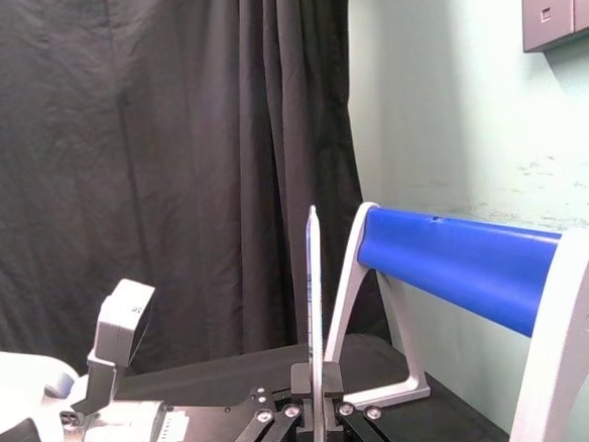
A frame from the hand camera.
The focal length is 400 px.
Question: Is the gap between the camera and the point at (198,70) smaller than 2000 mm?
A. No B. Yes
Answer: B

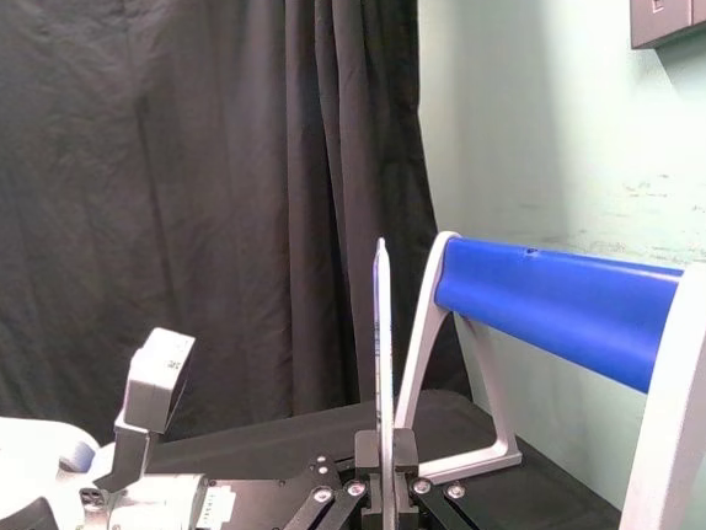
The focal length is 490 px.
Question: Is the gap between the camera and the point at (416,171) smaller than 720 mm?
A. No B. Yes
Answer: A

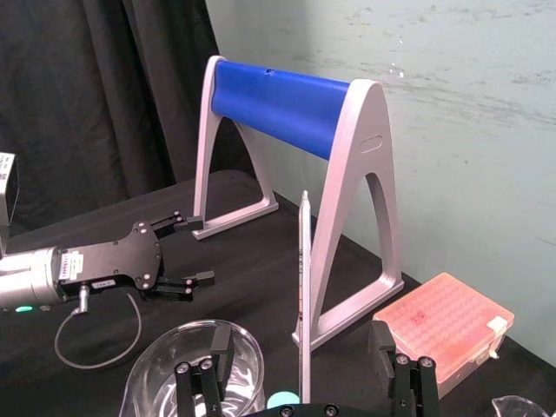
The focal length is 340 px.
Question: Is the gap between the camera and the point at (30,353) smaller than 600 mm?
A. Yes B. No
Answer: A

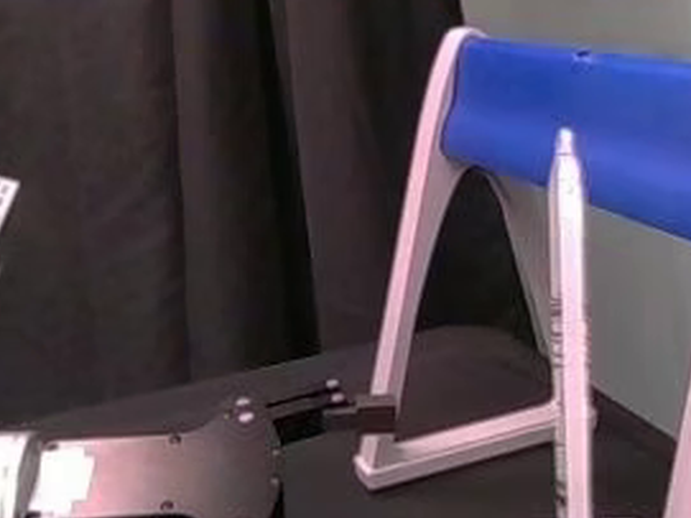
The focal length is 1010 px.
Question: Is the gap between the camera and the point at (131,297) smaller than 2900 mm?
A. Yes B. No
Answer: A

